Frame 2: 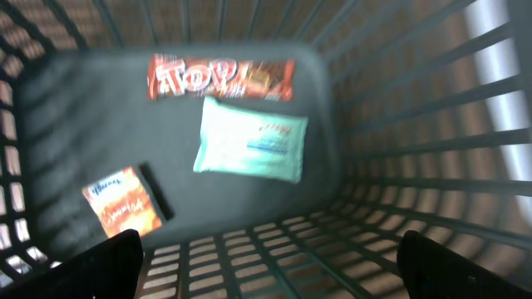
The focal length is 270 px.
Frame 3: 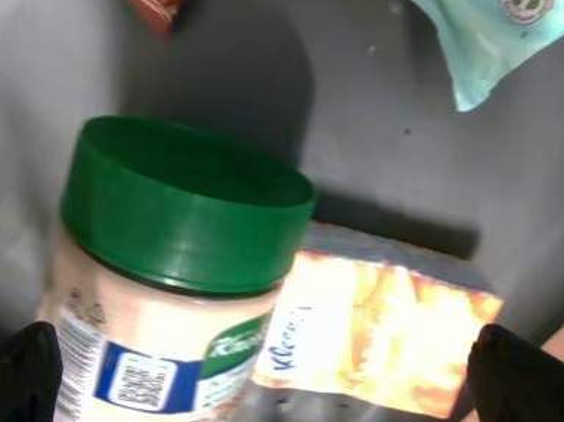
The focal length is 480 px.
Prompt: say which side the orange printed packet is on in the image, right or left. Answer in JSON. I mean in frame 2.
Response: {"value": "left"}

